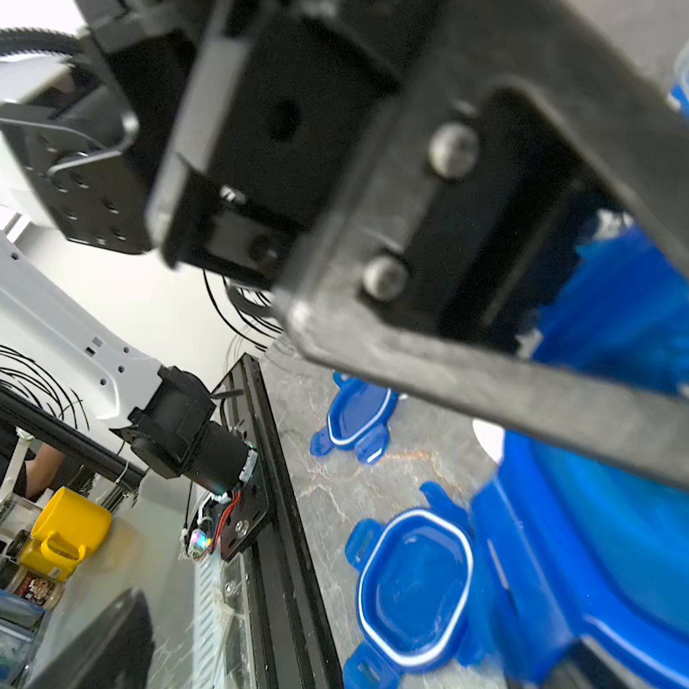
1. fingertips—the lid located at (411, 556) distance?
It measures 199 mm.
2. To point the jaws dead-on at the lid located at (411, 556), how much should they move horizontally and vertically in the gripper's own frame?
Go 52 mm right and 140 mm down.
